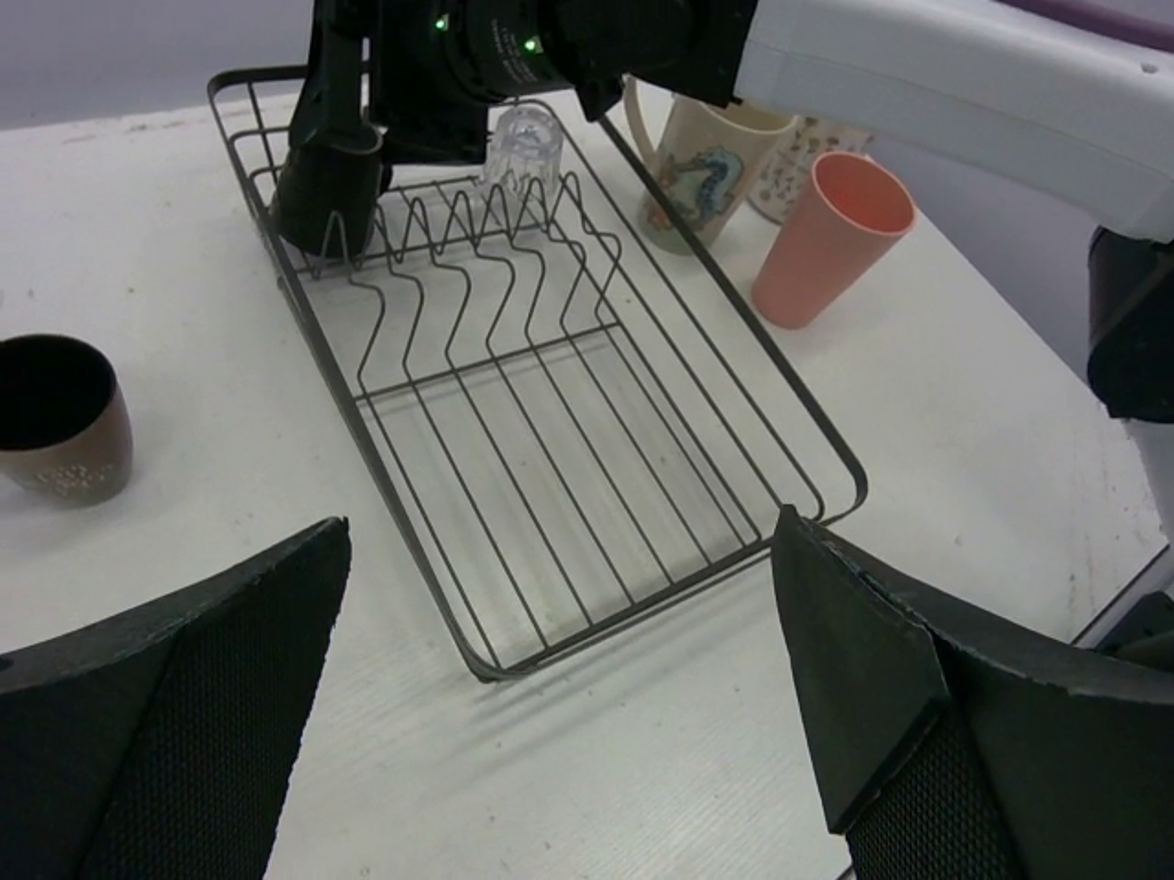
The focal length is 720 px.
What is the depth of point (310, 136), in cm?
40.6
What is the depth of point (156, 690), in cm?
8.9
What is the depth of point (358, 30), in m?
0.37
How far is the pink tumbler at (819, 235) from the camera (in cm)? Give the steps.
Real size ≈ 7.4 cm
Edge pixels: (792, 209), (860, 276)
Size in the image = √((860 − 792)² + (276 − 209)²) = 95 px
Distance from the camera = focal length × real size ÷ size in the image = 720 × 7.4 ÷ 95 = 56.1 cm
